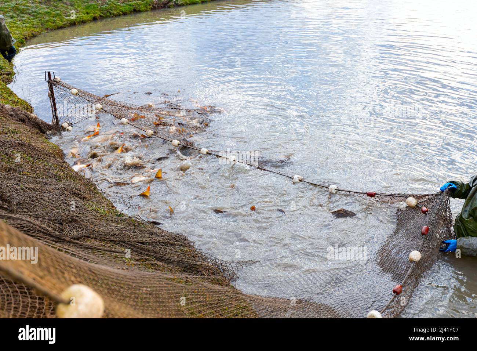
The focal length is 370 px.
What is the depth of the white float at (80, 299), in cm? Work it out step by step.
Endpoints: (56, 306), (104, 306)
True span ~ 23.9 cm
Span in pixels = 104 - 56 = 48 px
Depth = focal length * true span / span in pixels = 370 * 23.9 / 48 = 184.2 cm
